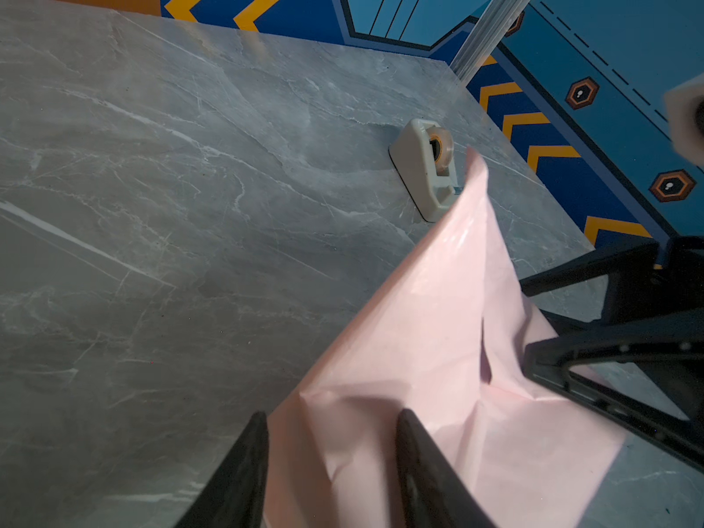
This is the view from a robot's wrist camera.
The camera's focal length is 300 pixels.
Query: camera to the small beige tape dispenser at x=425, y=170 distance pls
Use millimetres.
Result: 353 millimetres or so.
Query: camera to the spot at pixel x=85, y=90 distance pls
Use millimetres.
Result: 246 millimetres or so.
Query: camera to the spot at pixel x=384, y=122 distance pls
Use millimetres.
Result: 428 millimetres or so.
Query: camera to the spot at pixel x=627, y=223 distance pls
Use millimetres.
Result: 534 millimetres or so.
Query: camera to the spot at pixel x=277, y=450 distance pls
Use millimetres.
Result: 96 millimetres or so.
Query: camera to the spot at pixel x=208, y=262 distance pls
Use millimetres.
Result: 226 millimetres or so.
